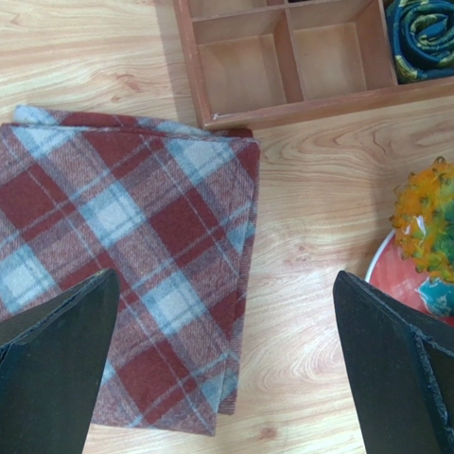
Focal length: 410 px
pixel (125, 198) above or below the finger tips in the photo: Above.
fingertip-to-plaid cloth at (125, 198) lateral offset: Left: 87 mm.
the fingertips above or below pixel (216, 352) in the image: Above.
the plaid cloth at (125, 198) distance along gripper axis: 158 mm.
